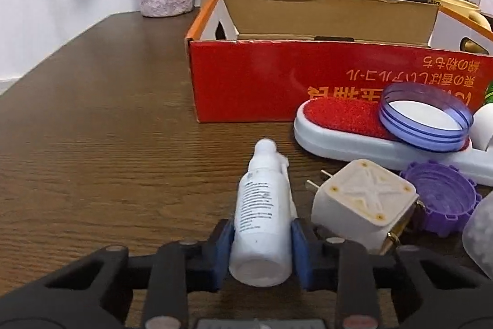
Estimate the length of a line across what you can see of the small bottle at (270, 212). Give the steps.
True size ≈ 2.6 cm
Edges: (235, 211), (293, 213)
Size in pixels = sqrt((293 - 235)^2 + (213 - 211)^2) = 58 px
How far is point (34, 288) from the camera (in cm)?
6.2
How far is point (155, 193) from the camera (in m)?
0.208
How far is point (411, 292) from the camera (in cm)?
7.3
